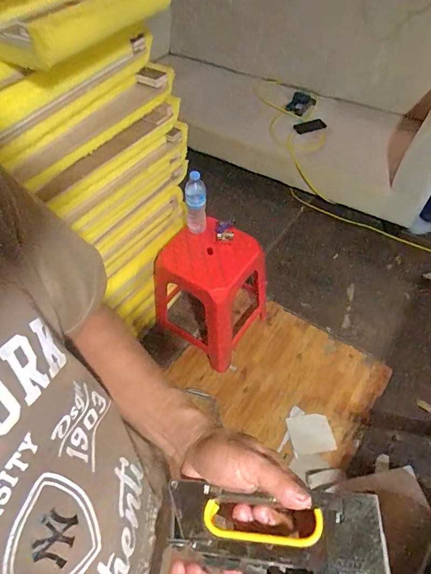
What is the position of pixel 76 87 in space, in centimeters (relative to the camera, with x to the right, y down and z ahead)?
(-27.2, -38.9, 73.0)

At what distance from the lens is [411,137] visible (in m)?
1.956

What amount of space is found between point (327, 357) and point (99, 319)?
1.253 metres

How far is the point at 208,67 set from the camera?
7.510ft

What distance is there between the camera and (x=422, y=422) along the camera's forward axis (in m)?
1.318

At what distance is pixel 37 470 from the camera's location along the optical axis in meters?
0.272

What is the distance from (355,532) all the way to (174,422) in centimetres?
17.6

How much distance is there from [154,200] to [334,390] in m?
0.943

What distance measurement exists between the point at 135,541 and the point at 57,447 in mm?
120

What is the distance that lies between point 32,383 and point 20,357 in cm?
2.0

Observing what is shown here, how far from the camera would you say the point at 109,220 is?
3.229 feet

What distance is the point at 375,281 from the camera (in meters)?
1.761

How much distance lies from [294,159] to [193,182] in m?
1.058

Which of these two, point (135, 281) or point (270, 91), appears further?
point (270, 91)

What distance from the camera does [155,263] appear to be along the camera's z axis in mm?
1280

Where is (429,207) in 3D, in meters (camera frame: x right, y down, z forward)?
(1.129, -0.423, 1.978)

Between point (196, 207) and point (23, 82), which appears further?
point (196, 207)

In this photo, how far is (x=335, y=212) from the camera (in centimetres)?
198.4

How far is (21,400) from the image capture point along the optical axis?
0.250 metres

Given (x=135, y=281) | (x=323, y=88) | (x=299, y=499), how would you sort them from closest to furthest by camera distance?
1. (x=299, y=499)
2. (x=135, y=281)
3. (x=323, y=88)

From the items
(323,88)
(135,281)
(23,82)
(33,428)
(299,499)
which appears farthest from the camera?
(323,88)

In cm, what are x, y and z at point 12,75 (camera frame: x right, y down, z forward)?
(-33.5, -34.9, 61.6)

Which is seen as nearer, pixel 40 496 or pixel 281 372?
pixel 40 496
